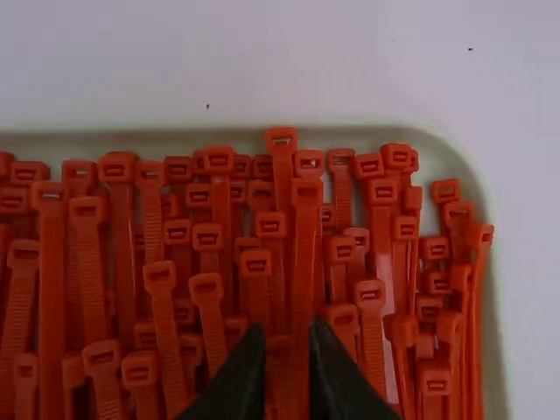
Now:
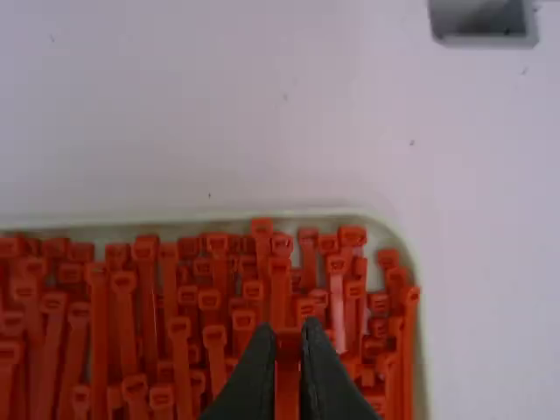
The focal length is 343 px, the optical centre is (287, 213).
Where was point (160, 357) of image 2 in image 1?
[139, 316]
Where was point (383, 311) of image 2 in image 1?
[441, 260]
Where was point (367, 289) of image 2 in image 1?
[420, 231]
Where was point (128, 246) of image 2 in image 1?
[94, 164]
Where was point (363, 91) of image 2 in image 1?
out of view
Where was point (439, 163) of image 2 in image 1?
[506, 75]
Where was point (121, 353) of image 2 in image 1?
[83, 309]
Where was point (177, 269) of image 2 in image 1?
[162, 195]
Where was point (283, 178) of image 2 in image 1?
[306, 87]
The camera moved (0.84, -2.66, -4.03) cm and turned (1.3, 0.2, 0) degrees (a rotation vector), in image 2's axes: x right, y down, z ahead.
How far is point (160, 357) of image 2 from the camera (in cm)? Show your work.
Match in image 1: (139, 316)
Lens distortion: small
Corrected for the turn = (139, 316) rotated by (-1.3, -0.2, 0) degrees = (137, 325)
Disparity in y = 325 - 357 = -32 px
Pixels from centre = 325 - 213 = 112 px
Depth = (focal length * move down - pixels from centre * move ahead) / disparity = (343 * (-2.66) - 112 * (-4.03)) / (-32) = (-912.38 - (-451.36)) / (-32) = -461.02 / (-32) = 14.4 cm
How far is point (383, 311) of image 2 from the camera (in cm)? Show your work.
Match in image 1: (441, 260)
Lens distortion: small
Corrected for the turn = (441, 260) rotated by (-1.3, -0.2, 0) degrees = (440, 268)
Disparity in x = 440 - 383 = 57 px
Pixels from centre = 440 - 287 = 153 px
Depth = (focal length * move right - pixels from centre * move ahead) / disparity = (343 * 0.84 - 153 * (-4.03)) / 57 = (288.12 - (-616.59)) / 57 = 904.71 / 57 = 15.9 cm
